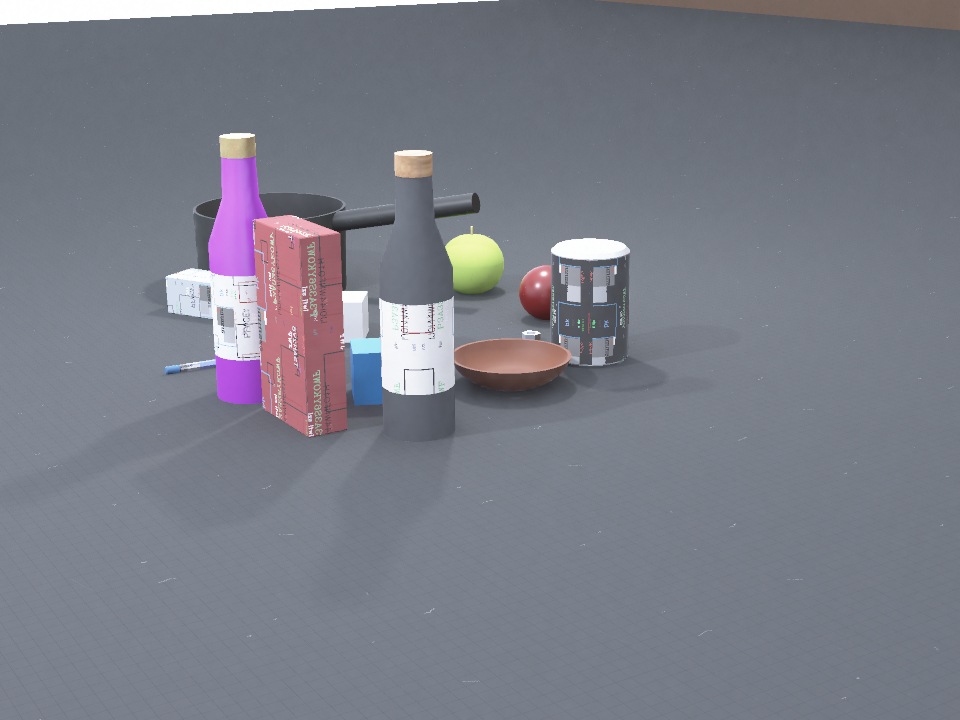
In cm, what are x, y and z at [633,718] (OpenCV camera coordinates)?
(8.2, 19.2, 81.0)

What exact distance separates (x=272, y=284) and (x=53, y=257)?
2.399ft

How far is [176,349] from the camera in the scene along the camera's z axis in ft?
4.886

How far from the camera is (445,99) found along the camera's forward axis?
3347 mm

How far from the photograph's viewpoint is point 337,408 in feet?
4.092

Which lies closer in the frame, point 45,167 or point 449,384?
point 449,384

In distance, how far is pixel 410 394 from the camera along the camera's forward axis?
121.7 centimetres

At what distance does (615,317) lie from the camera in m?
1.404

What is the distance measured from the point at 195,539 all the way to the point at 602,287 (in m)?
0.502

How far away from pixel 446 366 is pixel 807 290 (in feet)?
2.025

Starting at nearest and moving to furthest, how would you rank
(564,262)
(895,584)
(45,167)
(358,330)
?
(895,584) < (564,262) < (358,330) < (45,167)

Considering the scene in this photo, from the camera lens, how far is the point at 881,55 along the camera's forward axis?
4.188m

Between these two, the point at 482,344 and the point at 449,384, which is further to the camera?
the point at 482,344

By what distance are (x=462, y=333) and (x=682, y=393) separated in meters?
0.282

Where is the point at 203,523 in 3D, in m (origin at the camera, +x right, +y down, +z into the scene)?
(-0.196, 0.116, 1.071)

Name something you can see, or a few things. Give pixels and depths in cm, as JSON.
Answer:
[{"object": "box", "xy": [301, 323], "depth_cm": 121.4}, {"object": "bowl", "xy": [511, 361], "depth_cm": 141.0}]

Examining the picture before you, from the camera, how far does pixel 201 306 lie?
1597 millimetres

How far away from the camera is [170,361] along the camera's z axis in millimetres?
1450
